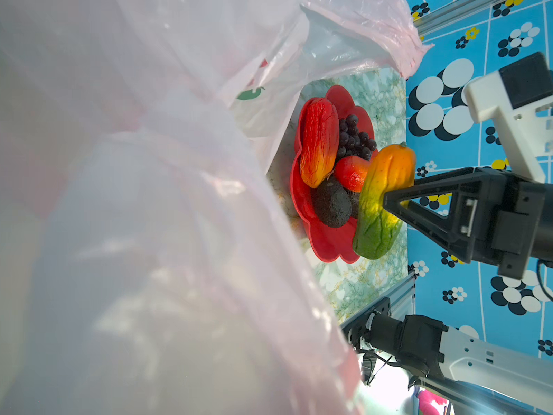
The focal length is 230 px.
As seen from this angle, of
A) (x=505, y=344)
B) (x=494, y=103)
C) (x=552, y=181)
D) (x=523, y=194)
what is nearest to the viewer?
(x=523, y=194)

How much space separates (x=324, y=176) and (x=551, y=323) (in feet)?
2.286

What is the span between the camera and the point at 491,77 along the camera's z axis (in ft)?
0.507

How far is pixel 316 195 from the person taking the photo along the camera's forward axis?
13.52 inches

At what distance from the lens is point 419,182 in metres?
0.204

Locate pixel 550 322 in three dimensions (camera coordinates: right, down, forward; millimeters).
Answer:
(666, 265, 511)

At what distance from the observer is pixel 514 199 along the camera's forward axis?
0.143 metres

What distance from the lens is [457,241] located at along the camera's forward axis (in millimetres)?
175

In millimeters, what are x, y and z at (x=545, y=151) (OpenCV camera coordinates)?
(201, -39, 151)

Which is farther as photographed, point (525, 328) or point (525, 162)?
point (525, 328)

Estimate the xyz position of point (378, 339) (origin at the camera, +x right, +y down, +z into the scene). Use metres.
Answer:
(0.213, 0.253, 0.470)

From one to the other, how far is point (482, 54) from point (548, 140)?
684mm

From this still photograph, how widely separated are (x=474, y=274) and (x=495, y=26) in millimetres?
656

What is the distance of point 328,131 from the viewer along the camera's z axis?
294 millimetres

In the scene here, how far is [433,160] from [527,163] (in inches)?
24.96

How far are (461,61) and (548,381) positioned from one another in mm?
740

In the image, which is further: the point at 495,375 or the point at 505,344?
the point at 505,344

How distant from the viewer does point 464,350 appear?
353 mm

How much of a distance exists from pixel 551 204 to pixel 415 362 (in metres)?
0.360

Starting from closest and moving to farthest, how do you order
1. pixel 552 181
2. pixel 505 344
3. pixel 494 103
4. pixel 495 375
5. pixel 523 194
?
pixel 523 194 → pixel 494 103 → pixel 495 375 → pixel 552 181 → pixel 505 344

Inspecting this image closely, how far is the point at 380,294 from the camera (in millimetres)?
566

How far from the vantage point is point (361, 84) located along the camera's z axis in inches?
19.32

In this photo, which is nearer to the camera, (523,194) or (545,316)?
(523,194)
